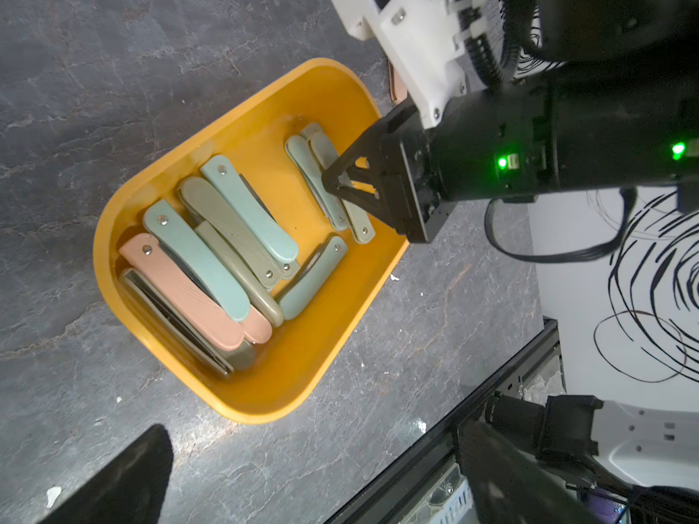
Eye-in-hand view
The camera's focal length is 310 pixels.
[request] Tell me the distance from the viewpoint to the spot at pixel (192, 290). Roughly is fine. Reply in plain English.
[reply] Along the camera's viewing axis, the spot at pixel (192, 290) is 20 cm out.
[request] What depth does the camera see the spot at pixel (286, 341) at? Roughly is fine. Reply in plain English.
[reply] The spot at pixel (286, 341) sits 25 cm from the camera.
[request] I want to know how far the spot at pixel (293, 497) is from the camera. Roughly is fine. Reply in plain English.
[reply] The camera's distance to the spot at pixel (293, 497) comes out to 27 cm.
